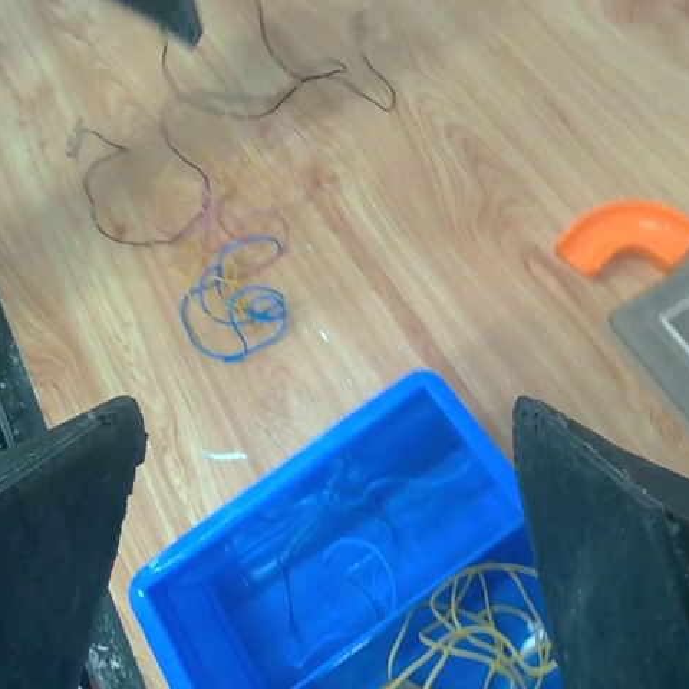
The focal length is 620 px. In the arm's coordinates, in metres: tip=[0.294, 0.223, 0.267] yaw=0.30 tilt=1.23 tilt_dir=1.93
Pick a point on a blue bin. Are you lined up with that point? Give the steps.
Blue bin: pixel (273, 599)
Where the gripper would land if lowered vertically: (410, 507)
Gap right in the picture ≈ -0.087 m
Gap up in the picture ≈ -0.053 m
Picture right, in the arm's axes = (cos(yaw), sin(yaw)) = (cos(0.30), sin(0.30)) = (0.955, 0.296)
Picture up, in the arm's axes = (-sin(yaw), cos(yaw)) = (-0.296, 0.955)
Move = gap right * picture right + gap up * picture up = -0.087 * (0.955, 0.296) + (-0.053) * (-0.296, 0.955) = (-0.067, -0.076) m
Target = tip + move = (0.294, 0.223) + (-0.067, -0.076) = (0.227, 0.147) m
Distance to move = sqrt((-0.067)^2 + (-0.076)^2) = 0.101 m
Lined up (within 0.02 m)? 0.101 >= 0.02, so no
